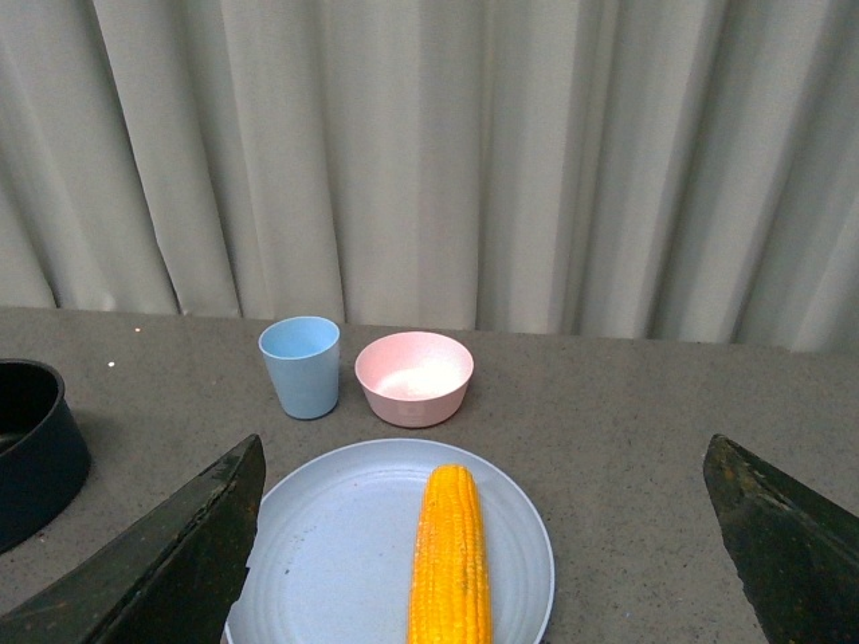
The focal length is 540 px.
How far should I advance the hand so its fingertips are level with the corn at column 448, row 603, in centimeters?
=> 11.6 cm
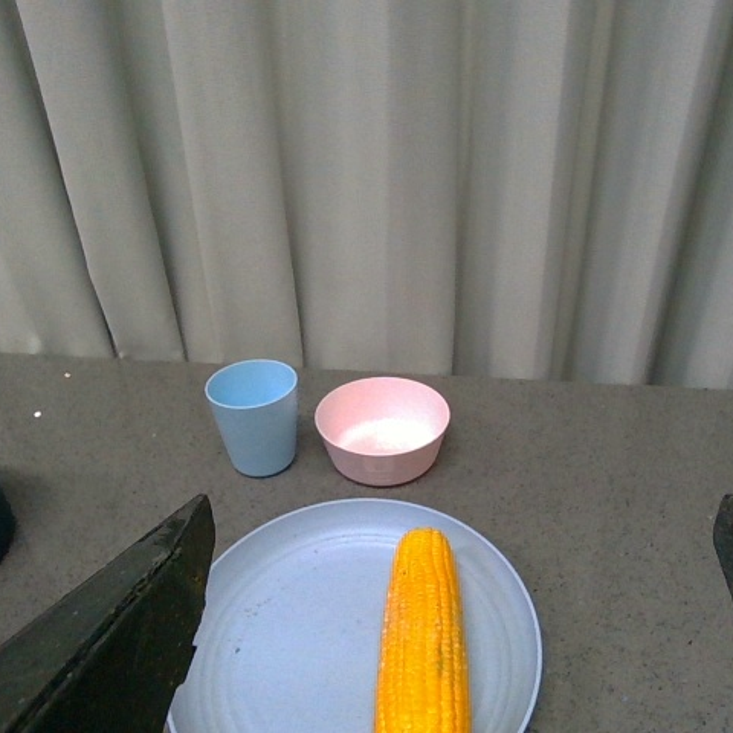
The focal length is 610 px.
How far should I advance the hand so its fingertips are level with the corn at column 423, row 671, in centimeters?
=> 12.5 cm
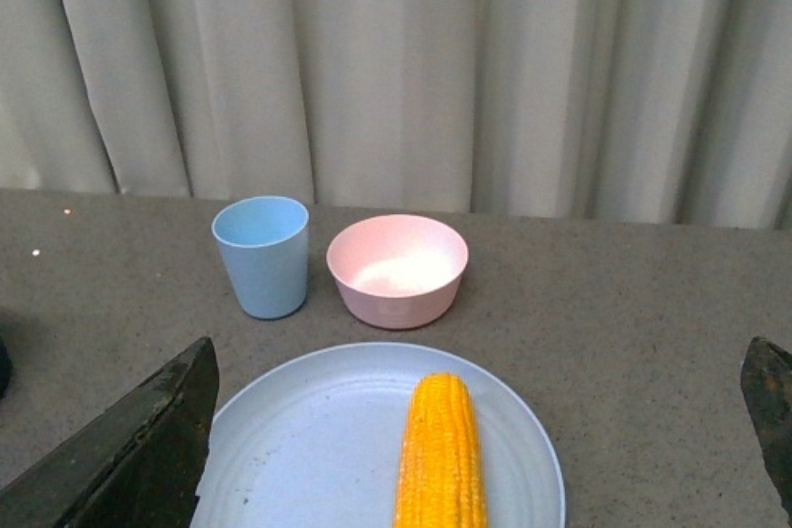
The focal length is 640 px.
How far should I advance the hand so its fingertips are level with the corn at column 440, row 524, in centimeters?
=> 12.3 cm
